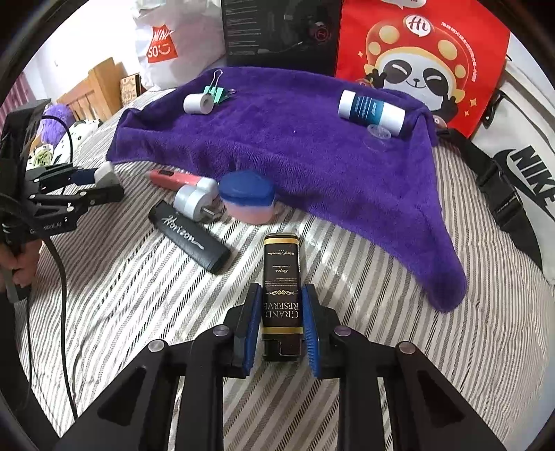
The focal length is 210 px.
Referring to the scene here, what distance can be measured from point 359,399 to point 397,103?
29.3cm

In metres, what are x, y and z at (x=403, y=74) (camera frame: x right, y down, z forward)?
(0.159, -0.212, 0.184)

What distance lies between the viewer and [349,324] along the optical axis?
0.375 ft

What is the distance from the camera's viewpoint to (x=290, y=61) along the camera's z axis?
261mm

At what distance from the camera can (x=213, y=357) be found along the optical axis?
0.201 feet

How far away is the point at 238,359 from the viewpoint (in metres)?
0.07

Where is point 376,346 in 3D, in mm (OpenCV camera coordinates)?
(38, 44, 71)

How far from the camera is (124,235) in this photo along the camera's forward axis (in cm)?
14.8

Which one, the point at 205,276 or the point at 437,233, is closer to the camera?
the point at 437,233

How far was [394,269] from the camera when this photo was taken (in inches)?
5.13

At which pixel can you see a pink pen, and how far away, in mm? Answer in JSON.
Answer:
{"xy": [173, 179], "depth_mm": 158}

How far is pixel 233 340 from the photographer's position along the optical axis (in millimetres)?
72

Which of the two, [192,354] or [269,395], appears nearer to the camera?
[192,354]

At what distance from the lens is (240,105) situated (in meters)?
0.24

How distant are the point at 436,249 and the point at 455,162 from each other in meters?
0.20

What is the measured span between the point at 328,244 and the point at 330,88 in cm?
22.5

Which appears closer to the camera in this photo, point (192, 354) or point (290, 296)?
point (192, 354)

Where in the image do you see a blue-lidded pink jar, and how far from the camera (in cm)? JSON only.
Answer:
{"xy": [248, 196], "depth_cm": 12.3}

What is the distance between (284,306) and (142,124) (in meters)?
0.27
